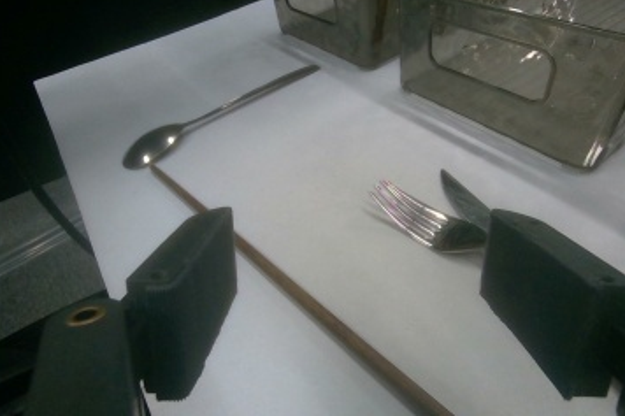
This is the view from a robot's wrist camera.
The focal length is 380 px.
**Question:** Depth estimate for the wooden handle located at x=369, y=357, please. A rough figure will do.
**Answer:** 0.16 metres.

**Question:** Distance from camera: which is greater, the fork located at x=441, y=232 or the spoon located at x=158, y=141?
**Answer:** The spoon.

